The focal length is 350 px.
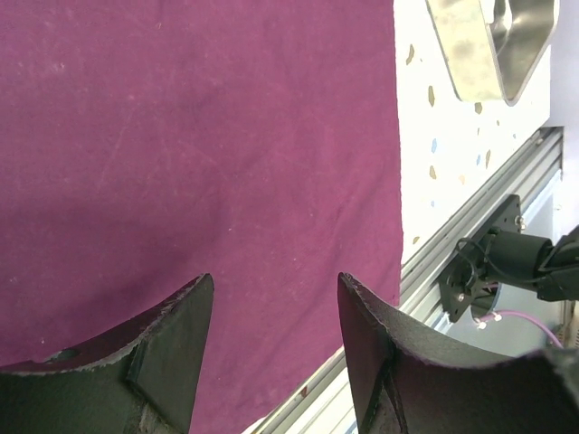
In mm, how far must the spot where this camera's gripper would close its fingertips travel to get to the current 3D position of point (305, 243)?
94

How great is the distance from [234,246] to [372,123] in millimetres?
143

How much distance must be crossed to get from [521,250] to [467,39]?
231 mm

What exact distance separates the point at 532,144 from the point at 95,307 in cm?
58.0

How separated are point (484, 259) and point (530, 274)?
0.048 m

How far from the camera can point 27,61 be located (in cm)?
13.3

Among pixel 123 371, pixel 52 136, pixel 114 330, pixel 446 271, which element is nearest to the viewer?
pixel 123 371

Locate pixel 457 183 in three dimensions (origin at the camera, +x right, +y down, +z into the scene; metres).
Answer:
(0.172, -0.039, 0.374)

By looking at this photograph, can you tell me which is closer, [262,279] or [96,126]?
[96,126]

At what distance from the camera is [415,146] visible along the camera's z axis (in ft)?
1.025

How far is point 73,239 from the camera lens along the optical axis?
5.98 inches

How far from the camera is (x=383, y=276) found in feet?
1.002

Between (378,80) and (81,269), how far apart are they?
229mm

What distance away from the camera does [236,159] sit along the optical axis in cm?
19.7

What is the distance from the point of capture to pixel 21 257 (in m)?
0.141

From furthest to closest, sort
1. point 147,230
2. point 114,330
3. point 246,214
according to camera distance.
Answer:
point 246,214
point 147,230
point 114,330

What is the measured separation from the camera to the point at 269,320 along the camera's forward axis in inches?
9.05

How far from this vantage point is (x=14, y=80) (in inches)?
5.18

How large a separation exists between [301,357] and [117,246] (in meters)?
0.154

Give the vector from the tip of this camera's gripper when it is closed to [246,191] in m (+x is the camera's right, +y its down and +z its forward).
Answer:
(-0.020, -0.041, 0.057)

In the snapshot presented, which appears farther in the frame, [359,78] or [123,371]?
[359,78]

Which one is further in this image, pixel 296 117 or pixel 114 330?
pixel 296 117

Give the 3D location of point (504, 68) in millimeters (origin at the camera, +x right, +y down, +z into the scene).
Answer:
(219, -159, 365)

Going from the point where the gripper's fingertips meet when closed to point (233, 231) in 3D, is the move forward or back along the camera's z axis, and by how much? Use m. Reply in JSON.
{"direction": "forward", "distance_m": 0.055}

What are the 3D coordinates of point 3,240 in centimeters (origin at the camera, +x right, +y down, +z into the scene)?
(-11.4, 0.8, 13.6)

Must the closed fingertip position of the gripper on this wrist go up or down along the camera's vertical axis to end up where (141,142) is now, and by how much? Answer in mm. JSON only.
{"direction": "up", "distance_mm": 61}

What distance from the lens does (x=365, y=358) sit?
0.322ft
